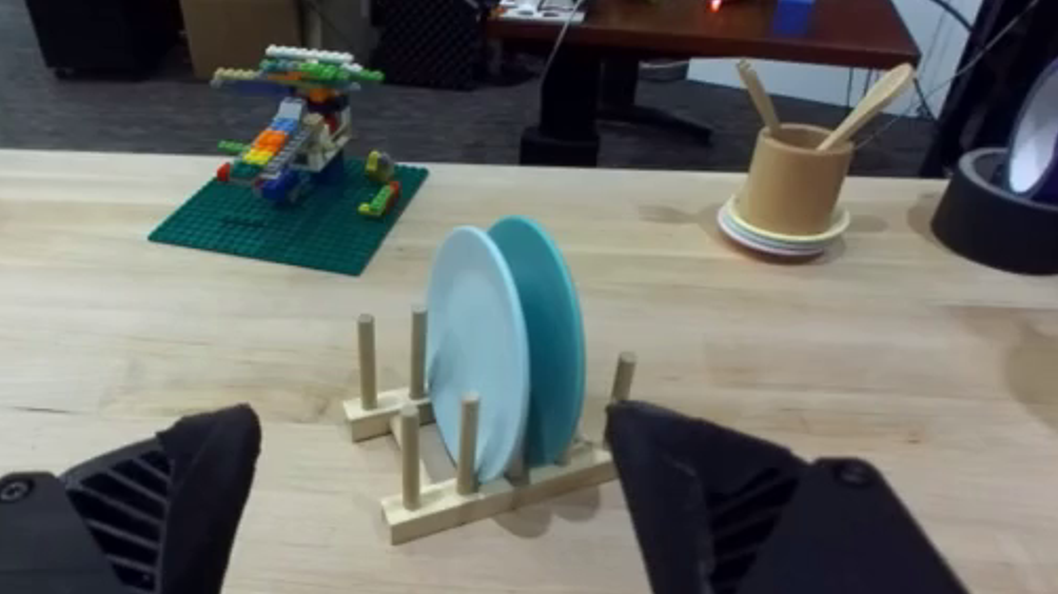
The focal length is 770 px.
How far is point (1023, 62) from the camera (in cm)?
176.5
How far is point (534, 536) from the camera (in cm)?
34.9
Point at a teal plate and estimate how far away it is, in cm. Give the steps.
Pixel: (538, 268)
Endpoints: (526, 217), (563, 452)
Apparent span = sqrt((563 - 526)^2 + (452 - 217)^2) = 238 px
True span ≈ 10.1 cm
Distance from the camera = focal length * true span / apparent span = 770 * 10.1 / 238 = 32.7 cm
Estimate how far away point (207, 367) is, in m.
0.44
